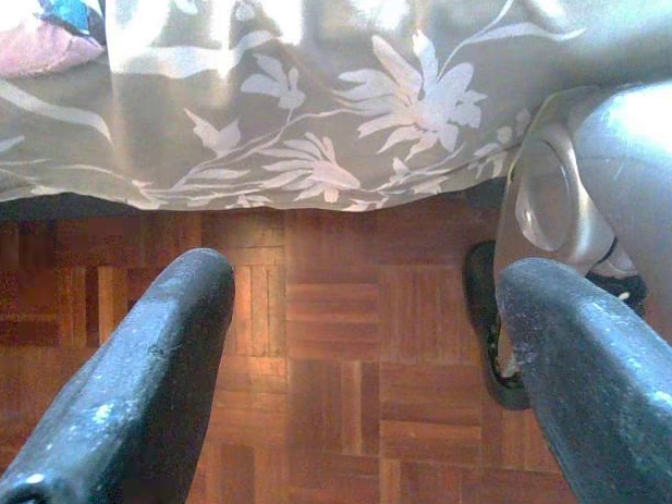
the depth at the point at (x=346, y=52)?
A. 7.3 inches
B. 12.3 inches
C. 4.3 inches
A
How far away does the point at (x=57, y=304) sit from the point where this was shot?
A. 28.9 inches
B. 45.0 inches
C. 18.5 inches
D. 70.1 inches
A
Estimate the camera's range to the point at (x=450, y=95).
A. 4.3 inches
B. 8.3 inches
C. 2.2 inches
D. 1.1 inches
B
